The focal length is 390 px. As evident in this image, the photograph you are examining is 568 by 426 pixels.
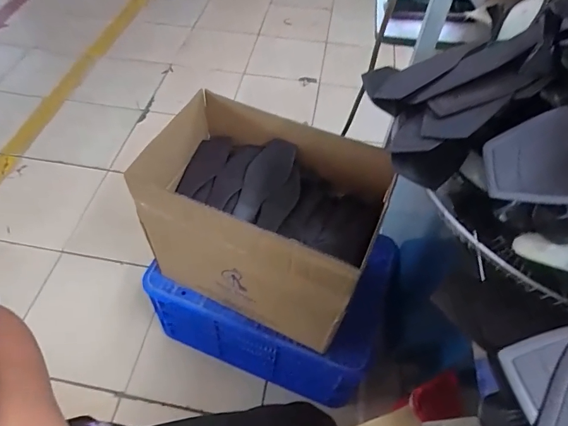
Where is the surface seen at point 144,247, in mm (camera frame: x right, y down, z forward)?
(-513, 127, 1410)

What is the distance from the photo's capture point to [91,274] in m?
1.330

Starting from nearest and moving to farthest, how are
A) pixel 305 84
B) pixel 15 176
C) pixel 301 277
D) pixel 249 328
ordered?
pixel 301 277 → pixel 249 328 → pixel 15 176 → pixel 305 84

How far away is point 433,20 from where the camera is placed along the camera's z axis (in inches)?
26.91

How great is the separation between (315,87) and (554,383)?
1859 millimetres

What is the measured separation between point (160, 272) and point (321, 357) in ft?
1.428

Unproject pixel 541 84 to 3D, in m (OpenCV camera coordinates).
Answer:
(0.254, -0.127, 0.405)

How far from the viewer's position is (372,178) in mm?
827

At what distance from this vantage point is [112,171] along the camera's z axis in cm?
156.2

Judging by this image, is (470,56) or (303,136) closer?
(470,56)

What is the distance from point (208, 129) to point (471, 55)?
553 millimetres

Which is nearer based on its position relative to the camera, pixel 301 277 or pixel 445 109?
pixel 445 109

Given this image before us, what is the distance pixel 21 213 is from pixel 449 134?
61.66 inches

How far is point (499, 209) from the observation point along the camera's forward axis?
0.419 m

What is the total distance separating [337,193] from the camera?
829 mm

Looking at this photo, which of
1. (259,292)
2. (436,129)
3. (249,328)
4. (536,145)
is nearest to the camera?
(536,145)

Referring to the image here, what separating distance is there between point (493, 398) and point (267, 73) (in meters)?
2.100

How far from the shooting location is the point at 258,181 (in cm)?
81.0

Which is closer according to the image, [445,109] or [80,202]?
[445,109]

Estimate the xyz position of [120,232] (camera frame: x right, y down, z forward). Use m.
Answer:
(-0.619, 0.073, 1.454)

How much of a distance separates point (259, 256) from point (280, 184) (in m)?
0.191

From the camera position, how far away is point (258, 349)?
0.968 m

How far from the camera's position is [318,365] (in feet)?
2.921
